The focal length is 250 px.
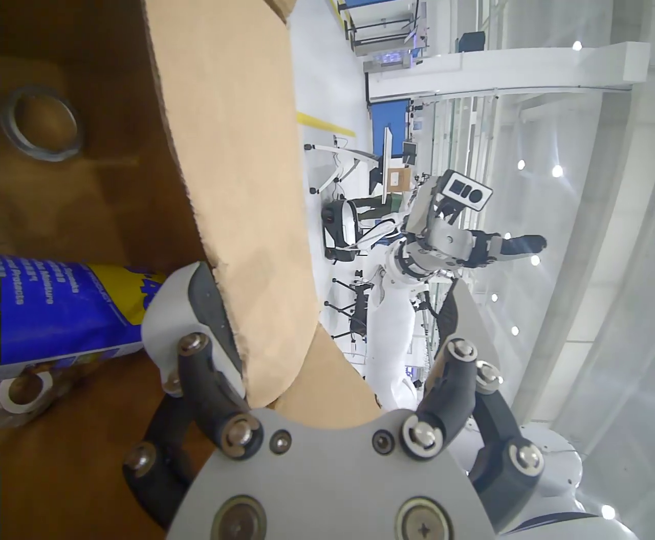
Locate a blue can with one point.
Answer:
(66, 307)

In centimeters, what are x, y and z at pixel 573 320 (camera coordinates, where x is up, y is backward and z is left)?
(-109.2, -494.0, -510.4)

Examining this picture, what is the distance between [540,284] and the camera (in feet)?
19.37

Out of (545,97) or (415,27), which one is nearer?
(415,27)

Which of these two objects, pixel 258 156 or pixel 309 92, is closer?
pixel 258 156

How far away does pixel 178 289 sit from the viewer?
93 millimetres

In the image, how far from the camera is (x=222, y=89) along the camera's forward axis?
107mm

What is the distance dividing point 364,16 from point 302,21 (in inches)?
87.04

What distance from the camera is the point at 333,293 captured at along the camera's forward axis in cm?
327.7

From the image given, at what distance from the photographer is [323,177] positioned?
274.9cm

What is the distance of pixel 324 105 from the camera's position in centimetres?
286.3

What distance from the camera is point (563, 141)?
5.33 meters

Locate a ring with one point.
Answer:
(40, 124)

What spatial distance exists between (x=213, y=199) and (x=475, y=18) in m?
8.31

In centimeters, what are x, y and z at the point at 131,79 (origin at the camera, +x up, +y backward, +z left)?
(14.8, -17.5, 15.9)

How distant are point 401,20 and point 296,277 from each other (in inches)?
216.74

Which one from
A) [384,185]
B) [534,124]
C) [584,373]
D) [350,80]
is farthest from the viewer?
[534,124]

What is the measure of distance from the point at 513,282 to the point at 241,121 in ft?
27.17

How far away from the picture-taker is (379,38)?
4208 millimetres
